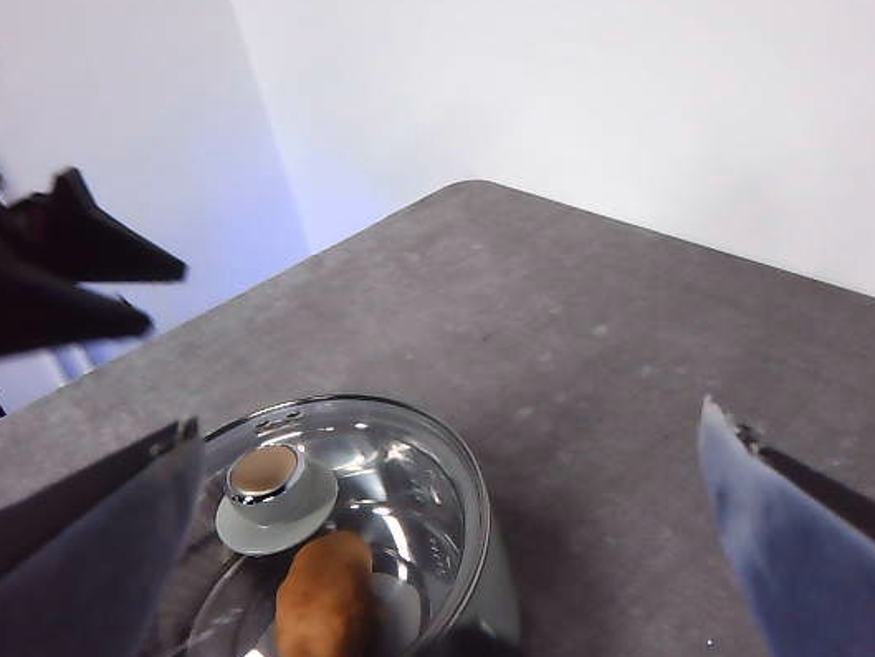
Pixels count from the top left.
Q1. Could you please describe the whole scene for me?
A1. A pot with a clear glass lid stands on a grey tabletop, with a brownish-orange, rounded object at the lid. Dark gripper parts reach in from the left and right sides. Behind the table are pale walls, with a bluish tint on the left.

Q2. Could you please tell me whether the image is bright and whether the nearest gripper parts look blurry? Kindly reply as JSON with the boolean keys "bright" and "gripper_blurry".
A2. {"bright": true, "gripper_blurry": true}

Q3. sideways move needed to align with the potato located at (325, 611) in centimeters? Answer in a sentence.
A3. The TCP must translate sideways to align with the potato located at (325, 611), by 1.1cm to the left.

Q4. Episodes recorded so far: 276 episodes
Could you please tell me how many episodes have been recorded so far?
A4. 276 episodes

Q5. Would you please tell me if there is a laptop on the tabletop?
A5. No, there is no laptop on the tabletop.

